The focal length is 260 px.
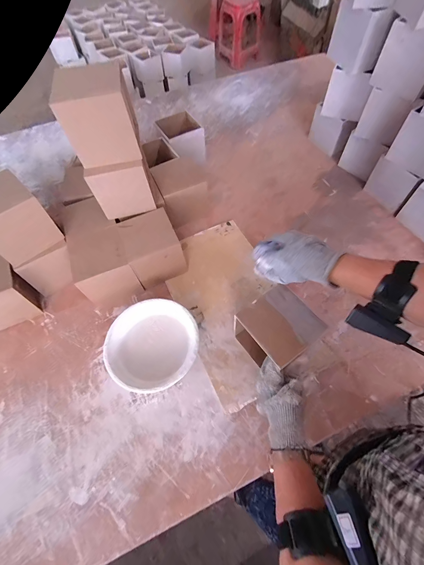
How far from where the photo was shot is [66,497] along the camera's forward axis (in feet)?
1.33

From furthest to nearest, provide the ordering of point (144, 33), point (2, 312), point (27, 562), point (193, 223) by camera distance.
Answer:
point (144, 33)
point (193, 223)
point (2, 312)
point (27, 562)

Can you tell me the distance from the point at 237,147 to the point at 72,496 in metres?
0.96

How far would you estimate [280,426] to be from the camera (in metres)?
0.36

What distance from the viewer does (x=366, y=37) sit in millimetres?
573

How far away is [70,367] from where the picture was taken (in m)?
0.51

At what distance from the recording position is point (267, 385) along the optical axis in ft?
1.26

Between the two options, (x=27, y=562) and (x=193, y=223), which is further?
(x=193, y=223)

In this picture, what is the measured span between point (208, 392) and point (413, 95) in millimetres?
747

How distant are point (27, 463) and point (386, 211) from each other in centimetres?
95.3

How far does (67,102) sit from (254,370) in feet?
1.78

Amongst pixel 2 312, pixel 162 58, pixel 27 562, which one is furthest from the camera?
pixel 162 58

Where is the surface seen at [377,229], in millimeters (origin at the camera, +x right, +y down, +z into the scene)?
(435, -139, 674)

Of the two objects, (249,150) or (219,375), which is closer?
(219,375)

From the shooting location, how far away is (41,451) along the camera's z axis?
438 millimetres

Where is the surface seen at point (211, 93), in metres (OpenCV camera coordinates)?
(-0.002, -0.780, 1.054)

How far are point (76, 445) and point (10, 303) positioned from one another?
0.30 metres

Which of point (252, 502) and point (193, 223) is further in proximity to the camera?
point (252, 502)

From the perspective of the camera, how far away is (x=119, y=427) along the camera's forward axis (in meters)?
0.45

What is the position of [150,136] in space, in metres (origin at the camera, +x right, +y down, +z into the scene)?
(-0.211, -0.500, 0.874)

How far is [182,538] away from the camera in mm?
916

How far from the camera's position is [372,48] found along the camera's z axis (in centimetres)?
58.3

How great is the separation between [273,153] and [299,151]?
0.08 meters
